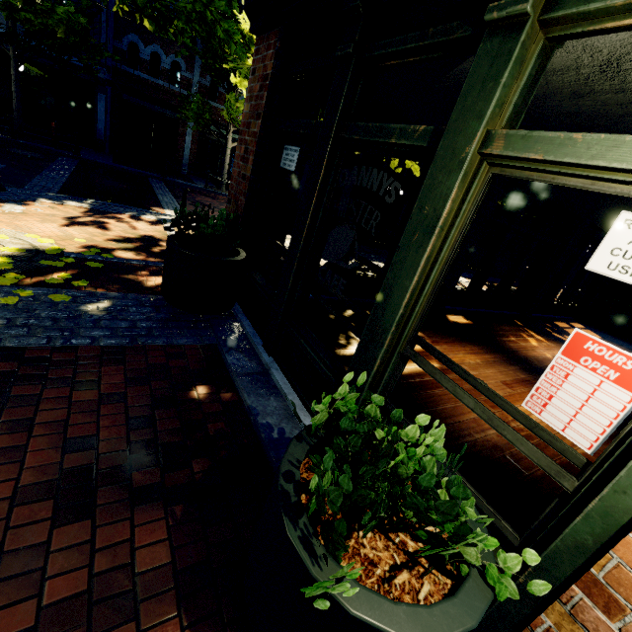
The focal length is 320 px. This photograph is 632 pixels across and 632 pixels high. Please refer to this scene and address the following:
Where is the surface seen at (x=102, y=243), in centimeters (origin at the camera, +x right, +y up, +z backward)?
(-378, 128, -559)

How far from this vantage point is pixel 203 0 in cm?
348

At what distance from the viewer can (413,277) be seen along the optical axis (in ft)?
6.68

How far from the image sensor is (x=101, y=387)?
8.91ft

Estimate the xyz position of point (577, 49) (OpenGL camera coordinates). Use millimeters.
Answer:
(1842, 1877, -2229)

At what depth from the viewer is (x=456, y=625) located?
1104 millimetres

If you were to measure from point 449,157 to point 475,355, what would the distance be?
4.95m

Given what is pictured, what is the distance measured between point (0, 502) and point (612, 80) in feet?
16.5

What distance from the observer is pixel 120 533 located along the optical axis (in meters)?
1.82

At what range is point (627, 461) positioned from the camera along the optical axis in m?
1.24

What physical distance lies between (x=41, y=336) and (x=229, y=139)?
16.2 m

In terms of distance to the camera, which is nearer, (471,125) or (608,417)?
(608,417)

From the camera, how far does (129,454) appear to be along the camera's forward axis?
226cm

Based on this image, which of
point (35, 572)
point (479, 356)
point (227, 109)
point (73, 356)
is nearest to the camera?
point (35, 572)

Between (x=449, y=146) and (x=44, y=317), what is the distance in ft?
13.2

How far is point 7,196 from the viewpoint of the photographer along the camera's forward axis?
6.57 metres

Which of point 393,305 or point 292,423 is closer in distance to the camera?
point 393,305

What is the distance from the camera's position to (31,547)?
165cm

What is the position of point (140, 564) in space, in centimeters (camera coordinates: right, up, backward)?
(-95, -135, -172)

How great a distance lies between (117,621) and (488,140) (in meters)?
3.05

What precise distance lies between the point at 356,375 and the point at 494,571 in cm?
138

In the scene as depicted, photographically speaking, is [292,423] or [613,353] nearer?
[613,353]

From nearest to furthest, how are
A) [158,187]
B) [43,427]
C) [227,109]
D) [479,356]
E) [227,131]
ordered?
[43,427]
[479,356]
[158,187]
[227,109]
[227,131]
